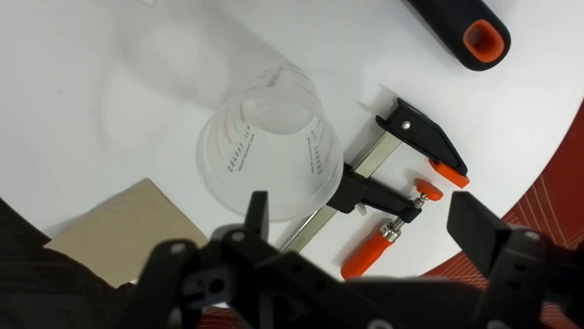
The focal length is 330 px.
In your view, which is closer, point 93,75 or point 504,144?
point 93,75

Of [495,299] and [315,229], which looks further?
[315,229]

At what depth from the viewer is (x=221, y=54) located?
11.18 inches

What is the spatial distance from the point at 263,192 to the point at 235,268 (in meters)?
0.047

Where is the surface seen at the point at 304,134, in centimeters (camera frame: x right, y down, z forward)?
(0.9, -2.9, 31.3)

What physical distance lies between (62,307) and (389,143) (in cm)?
206.9

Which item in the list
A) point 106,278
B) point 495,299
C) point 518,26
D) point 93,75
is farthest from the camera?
point 106,278

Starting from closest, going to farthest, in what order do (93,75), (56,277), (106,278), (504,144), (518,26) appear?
(518,26) → (93,75) → (504,144) → (106,278) → (56,277)

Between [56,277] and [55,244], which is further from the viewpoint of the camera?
[56,277]

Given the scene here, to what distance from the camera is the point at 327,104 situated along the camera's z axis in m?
0.305

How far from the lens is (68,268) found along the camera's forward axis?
1579mm

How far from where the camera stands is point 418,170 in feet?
1.119

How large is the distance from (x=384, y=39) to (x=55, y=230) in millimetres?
419

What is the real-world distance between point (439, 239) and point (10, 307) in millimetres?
2245

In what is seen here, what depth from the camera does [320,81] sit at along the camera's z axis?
0.293 metres

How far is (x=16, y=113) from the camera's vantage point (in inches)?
12.53

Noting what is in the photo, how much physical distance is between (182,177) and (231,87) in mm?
116

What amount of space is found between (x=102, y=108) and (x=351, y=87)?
0.230m

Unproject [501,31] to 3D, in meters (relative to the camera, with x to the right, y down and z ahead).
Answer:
(0.152, -0.098, 0.247)

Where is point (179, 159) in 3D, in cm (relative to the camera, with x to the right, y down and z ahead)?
(-11.7, -0.6, 34.1)

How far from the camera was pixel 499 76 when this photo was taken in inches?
11.33

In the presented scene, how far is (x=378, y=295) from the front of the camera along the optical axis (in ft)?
0.293

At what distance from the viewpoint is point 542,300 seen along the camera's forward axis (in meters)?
0.081
